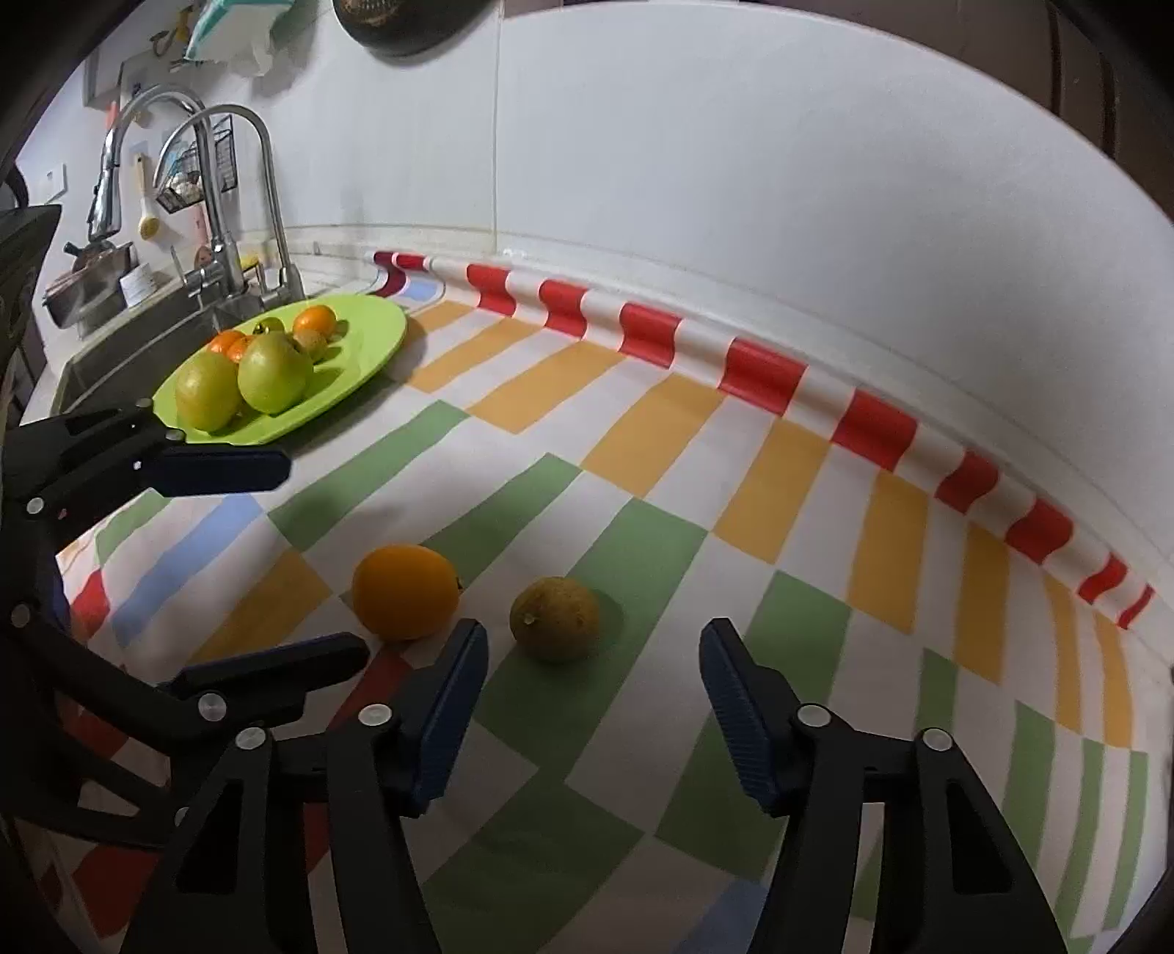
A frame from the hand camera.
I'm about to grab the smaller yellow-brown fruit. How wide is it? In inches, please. 1.1
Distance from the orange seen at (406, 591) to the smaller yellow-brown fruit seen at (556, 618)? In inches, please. 1.9
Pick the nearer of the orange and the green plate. orange
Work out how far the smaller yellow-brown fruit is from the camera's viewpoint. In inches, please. 5.1
